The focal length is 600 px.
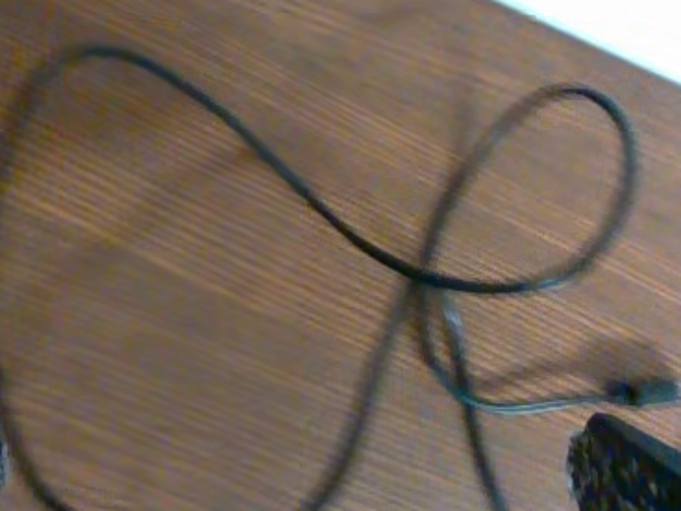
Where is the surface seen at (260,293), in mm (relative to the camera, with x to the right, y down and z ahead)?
(-27, 13, 201)

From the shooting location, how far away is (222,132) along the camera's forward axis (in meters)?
0.211

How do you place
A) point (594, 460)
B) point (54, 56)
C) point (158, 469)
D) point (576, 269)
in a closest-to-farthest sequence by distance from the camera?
1. point (594, 460)
2. point (158, 469)
3. point (54, 56)
4. point (576, 269)

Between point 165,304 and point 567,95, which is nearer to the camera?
point 165,304

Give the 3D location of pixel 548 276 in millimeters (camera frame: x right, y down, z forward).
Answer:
(75, 8, 225)

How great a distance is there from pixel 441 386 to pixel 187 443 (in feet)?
0.279

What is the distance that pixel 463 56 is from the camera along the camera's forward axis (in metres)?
0.239

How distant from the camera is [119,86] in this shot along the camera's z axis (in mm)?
207

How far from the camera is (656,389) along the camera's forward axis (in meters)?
0.223

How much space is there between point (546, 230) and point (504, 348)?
4.8 cm

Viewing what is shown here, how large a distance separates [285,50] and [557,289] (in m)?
0.134

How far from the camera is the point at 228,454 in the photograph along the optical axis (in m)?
0.188

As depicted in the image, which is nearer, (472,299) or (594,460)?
(594,460)

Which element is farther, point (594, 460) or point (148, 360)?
point (148, 360)

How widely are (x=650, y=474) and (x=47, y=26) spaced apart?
0.222 m

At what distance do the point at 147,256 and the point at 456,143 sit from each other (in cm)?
12.1

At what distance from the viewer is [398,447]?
200 millimetres

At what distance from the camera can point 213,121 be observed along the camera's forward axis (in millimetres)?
212

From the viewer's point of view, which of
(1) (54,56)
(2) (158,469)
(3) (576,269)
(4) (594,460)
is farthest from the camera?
(3) (576,269)

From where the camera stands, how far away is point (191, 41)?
21.7cm

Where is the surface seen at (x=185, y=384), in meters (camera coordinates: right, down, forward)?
(-0.049, 0.041, 0.190)

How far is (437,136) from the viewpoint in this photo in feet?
0.749

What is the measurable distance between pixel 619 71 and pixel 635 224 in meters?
0.066
